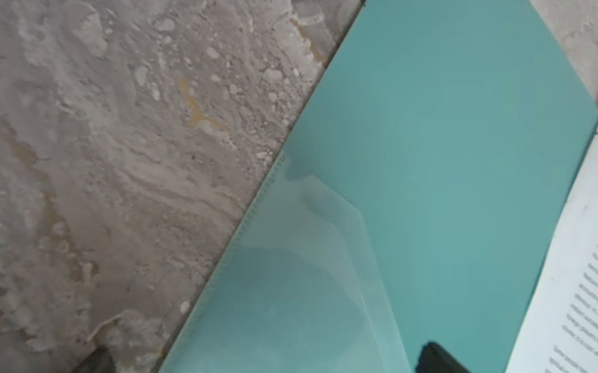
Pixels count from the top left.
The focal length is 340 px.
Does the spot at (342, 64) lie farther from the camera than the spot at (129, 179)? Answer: Yep.
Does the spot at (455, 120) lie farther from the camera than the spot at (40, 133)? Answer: Yep.
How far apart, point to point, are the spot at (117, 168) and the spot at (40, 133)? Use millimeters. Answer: 21 millimeters.
